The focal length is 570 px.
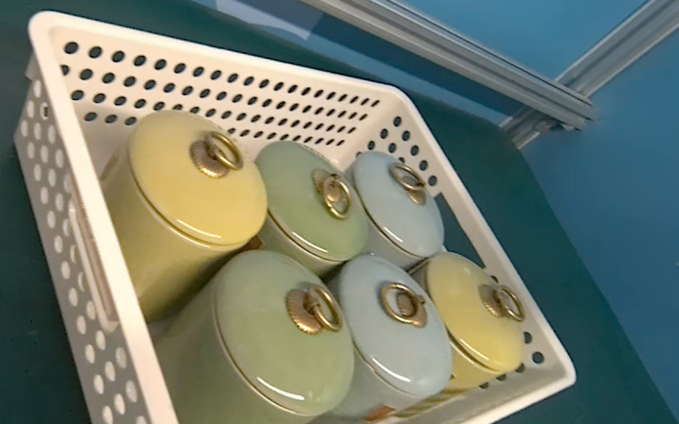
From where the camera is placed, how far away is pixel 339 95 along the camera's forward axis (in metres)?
0.461

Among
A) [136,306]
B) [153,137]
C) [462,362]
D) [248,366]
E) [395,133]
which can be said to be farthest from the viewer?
[395,133]

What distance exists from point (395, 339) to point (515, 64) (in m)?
0.542

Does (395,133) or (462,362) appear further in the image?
(395,133)

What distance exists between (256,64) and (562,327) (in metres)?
0.444

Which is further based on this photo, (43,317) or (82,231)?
(43,317)

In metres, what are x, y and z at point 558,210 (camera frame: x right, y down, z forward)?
(0.284, 0.002, 0.872)

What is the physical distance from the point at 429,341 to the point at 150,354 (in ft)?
0.502

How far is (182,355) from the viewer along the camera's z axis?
252 millimetres

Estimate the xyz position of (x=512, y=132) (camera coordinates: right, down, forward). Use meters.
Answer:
(0.231, -0.102, 0.893)

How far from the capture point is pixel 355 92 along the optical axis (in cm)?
46.8

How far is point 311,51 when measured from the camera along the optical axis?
62.7 centimetres

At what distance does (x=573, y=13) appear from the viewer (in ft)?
2.535

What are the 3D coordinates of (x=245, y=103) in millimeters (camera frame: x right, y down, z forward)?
(-70, -72, 403)

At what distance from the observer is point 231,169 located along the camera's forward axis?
0.889 ft

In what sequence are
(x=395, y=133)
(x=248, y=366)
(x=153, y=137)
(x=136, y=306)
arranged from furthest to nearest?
(x=395, y=133), (x=153, y=137), (x=248, y=366), (x=136, y=306)

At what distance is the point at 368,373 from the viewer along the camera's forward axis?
0.923 ft

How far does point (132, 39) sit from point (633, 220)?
70.0 cm

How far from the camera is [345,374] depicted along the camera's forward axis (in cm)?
26.0

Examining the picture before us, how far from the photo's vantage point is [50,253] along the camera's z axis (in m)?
0.270

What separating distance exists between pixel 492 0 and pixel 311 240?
19.55 inches

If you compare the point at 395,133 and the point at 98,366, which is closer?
the point at 98,366

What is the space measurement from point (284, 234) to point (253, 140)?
0.533ft
